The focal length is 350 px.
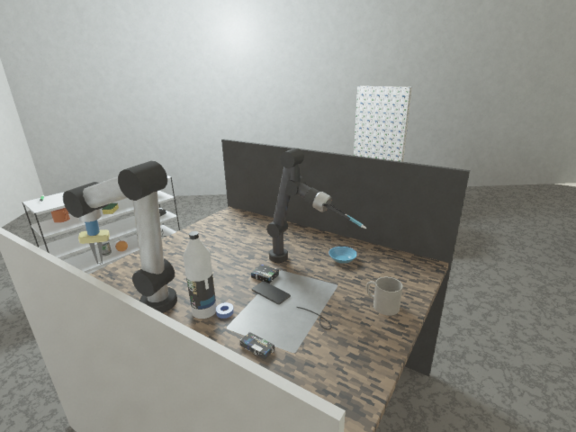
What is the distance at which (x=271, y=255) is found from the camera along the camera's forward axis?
5.101 feet

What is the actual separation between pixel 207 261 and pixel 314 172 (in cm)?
79.6

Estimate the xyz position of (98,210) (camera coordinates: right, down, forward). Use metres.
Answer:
(-0.678, -0.021, 1.261)

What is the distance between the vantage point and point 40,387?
1.781 m

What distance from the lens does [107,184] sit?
1.128m

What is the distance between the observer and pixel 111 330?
3.006 feet

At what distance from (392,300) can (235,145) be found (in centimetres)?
121.9

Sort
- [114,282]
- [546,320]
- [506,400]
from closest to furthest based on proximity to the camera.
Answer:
[114,282] < [506,400] < [546,320]

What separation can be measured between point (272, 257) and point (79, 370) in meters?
0.807

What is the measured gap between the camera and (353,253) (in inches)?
62.05

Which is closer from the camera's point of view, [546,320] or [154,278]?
[154,278]

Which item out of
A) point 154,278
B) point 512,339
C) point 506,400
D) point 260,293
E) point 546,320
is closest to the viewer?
point 154,278

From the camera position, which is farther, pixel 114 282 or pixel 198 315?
pixel 114 282

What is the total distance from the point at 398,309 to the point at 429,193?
20.73 inches

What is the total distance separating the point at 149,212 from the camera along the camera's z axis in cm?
111.3

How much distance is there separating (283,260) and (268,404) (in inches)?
36.94

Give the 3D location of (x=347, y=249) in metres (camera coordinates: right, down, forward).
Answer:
(0.272, 0.153, 1.601)

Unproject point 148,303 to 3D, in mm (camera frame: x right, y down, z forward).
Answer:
(-498, 312, 1254)

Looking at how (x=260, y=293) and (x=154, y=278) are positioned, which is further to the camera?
(x=260, y=293)

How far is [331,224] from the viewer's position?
1799mm

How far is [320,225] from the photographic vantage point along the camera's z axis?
6.032 feet

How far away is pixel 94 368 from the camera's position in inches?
43.55

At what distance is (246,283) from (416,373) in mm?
1067
